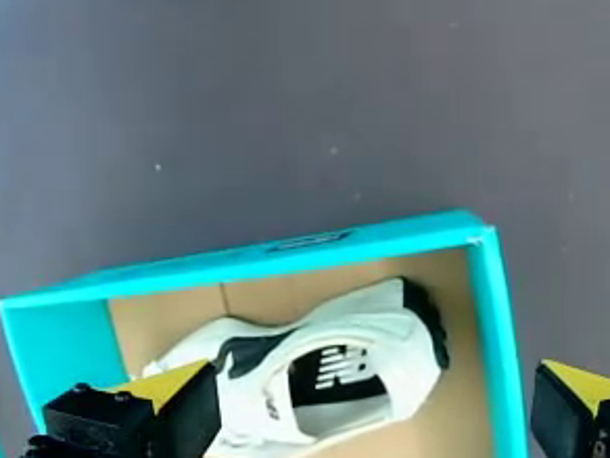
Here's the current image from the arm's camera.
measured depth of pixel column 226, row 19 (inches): 15
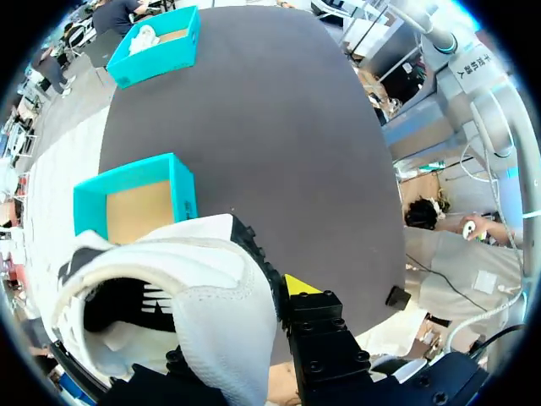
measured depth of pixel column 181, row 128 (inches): 16
